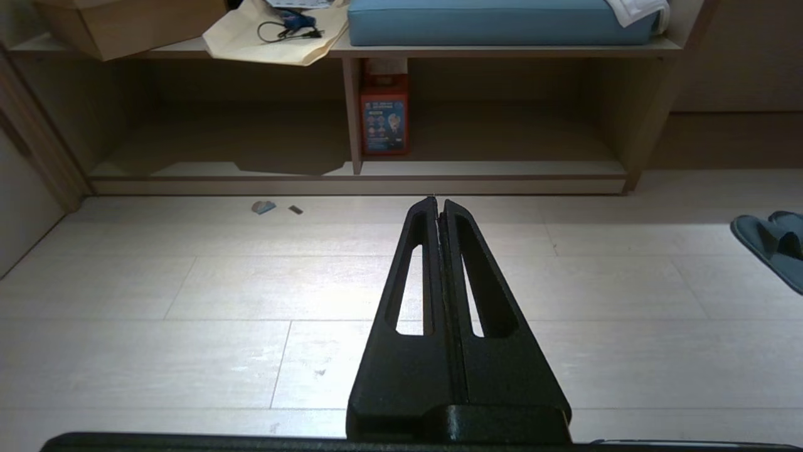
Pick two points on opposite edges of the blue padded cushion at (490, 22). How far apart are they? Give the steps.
True size ~ 69.8 cm
Endpoints: (349, 22), (654, 22)
Size in the image = 654 - 349 = 305 px
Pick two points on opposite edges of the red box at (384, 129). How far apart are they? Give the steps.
True size ~ 19.8 cm
Endpoints: (384, 86), (385, 154)
Size in the image = sqrt((385 - 384)**2 + (154 - 86)**2) = 68 px
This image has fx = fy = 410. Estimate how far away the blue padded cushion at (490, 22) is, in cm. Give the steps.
Distance from the camera = focal length * true size / size in the image = 410 * 69.8 / 305 = 93.8 cm
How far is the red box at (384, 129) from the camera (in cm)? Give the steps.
Distance from the camera = focal length * true size / size in the image = 410 * 19.8 / 68 = 119.4 cm
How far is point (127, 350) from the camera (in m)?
0.838
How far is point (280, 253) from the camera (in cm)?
104.9
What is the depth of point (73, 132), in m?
1.139
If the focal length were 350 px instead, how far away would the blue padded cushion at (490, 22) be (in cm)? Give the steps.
Distance from the camera = focal length * true size / size in the image = 350 * 69.8 / 305 = 80.1 cm
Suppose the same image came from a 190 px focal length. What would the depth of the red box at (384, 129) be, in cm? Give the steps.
Distance from the camera = focal length * true size / size in the image = 190 * 19.8 / 68 = 55.3 cm
